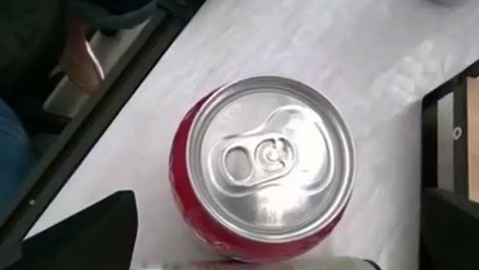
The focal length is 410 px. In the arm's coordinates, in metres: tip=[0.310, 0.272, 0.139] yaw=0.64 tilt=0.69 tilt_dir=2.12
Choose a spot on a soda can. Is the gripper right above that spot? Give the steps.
Soda can: pixel (262, 148)
Where the gripper would land: (271, 225)
Offset right in the image ≈ -0.003 m
Offset up in the image ≈ 0.023 m
Image right, in the arm's axes = (cos(yaw), sin(yaw)) = (cos(0.64), sin(0.64)) = (0.802, 0.597)
Image up, in the arm's axes = (-sin(yaw), cos(yaw)) = (-0.597, 0.802)
Move = offset right · image right + offset up · image up = -0.003 · (0.802, 0.597) + 0.023 · (-0.597, 0.802) = (-0.016, 0.017) m
Target = tip + move = (0.310, 0.272) + (-0.016, 0.017) = (0.294, 0.289) m
Distance to move = √((-0.016)² + 0.017²) = 0.023 m
Lined up (within 0.02 m)? 0.023 ≥ 0.02, so no
